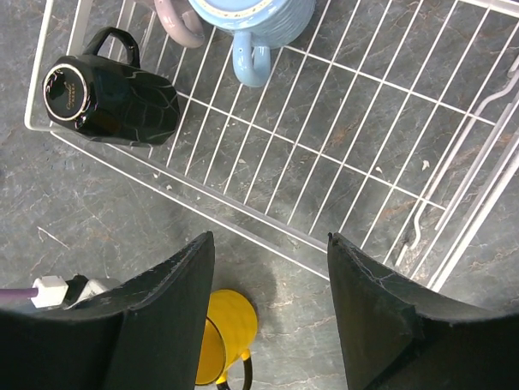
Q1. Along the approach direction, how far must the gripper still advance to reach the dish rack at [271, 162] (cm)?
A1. Approx. 21.2cm

